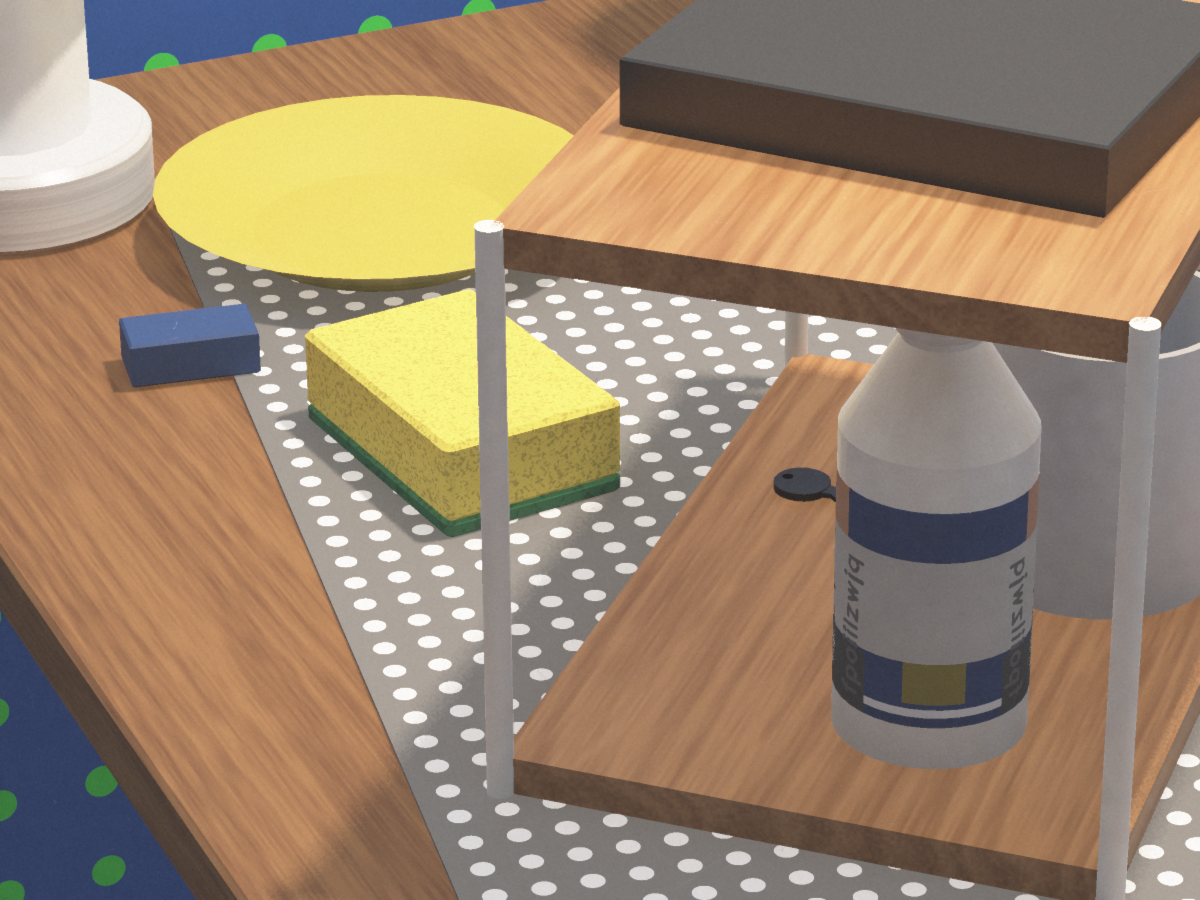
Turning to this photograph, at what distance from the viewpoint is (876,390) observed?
126.0cm

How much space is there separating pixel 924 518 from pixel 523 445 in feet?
0.78

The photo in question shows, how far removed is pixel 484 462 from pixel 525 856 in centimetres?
12.5

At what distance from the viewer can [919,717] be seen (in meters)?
1.29

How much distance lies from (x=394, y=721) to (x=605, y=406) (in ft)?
0.57

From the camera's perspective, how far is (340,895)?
1.26m

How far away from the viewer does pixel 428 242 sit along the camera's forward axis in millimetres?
1670

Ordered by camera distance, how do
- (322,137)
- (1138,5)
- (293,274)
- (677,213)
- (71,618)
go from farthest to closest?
1. (322,137)
2. (293,274)
3. (71,618)
4. (1138,5)
5. (677,213)

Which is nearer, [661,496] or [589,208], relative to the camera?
[589,208]

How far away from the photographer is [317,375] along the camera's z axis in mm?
1523

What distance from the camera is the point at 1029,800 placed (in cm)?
128.0

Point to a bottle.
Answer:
[934,555]

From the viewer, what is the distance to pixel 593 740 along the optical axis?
1.31 metres

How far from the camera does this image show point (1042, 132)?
1.22 metres

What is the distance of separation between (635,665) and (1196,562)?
193mm

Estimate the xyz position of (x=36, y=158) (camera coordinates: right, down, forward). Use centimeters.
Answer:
(-22.8, -11.8, 167.3)

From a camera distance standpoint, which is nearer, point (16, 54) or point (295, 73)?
point (16, 54)

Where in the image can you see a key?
(803, 485)

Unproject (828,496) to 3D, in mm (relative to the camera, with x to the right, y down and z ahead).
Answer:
(80, 16, 1454)
